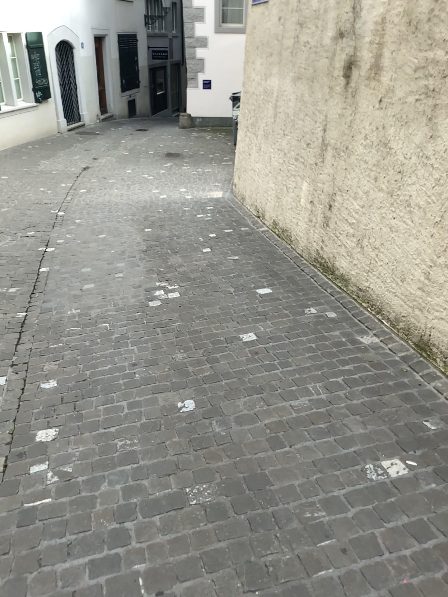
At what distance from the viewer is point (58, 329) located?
360 centimetres

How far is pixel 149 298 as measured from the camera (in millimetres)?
4012

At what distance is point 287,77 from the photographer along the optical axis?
490 centimetres

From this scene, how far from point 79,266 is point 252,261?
1.70m

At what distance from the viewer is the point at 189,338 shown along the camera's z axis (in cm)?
332

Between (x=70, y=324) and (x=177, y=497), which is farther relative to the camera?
(x=70, y=324)

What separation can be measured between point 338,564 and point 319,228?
10.00 ft

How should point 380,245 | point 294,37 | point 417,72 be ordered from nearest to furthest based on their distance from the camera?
point 417,72
point 380,245
point 294,37

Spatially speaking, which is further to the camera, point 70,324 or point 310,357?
point 70,324

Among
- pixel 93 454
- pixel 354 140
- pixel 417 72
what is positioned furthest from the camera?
pixel 354 140

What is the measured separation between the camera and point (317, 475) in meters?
2.06

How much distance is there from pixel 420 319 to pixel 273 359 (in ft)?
2.93

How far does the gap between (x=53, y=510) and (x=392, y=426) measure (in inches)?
60.4

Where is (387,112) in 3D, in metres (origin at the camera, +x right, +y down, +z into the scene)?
(1.03, -1.13, 3.10)

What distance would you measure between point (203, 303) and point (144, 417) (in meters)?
1.49

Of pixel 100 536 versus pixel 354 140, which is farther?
pixel 354 140

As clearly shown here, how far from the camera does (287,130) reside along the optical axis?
4953 mm

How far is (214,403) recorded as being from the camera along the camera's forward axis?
2.60 meters

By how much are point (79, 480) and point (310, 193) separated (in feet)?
10.5

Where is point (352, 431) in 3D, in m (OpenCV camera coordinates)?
(0.61, 0.66, 2.32)

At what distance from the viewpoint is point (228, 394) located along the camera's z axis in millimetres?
2682

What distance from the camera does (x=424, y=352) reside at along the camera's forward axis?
115 inches

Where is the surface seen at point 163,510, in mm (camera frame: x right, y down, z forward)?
(-232, 850, 1921)
